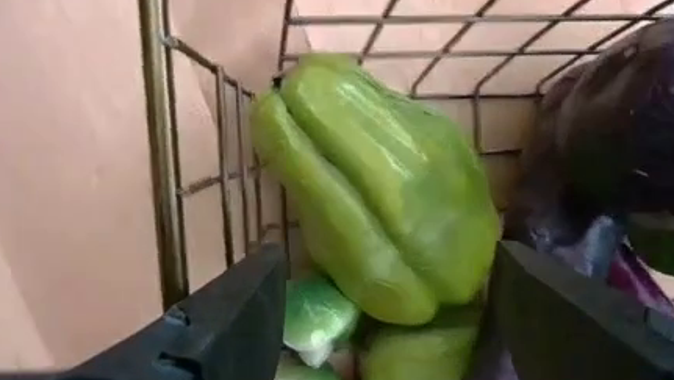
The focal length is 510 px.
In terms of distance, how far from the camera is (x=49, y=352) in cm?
20.0

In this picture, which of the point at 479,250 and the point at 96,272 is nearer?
the point at 479,250

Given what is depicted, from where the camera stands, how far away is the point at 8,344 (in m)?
0.197

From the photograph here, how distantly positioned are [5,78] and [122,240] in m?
0.075

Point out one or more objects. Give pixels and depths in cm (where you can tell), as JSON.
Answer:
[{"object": "copper-brown wire mesh basket", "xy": [172, 108]}, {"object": "lumpy green pepper", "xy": [376, 185], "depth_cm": 15.3}]

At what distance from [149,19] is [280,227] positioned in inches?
5.37

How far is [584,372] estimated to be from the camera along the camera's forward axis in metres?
0.073

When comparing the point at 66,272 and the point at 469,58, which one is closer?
the point at 66,272

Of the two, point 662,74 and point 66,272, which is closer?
point 662,74

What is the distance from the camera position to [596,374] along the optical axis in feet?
0.229

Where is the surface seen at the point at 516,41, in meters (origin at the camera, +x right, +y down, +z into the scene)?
(0.079, -0.065, 0.223)

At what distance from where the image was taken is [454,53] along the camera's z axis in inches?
7.65

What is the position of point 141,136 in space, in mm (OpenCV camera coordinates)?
(-77, -21, 200)

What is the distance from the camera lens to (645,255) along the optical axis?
210 mm

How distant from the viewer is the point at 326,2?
8.19 inches

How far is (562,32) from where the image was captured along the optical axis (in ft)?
0.742

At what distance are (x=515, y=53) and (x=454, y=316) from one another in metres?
0.117

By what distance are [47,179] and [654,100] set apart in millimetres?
209
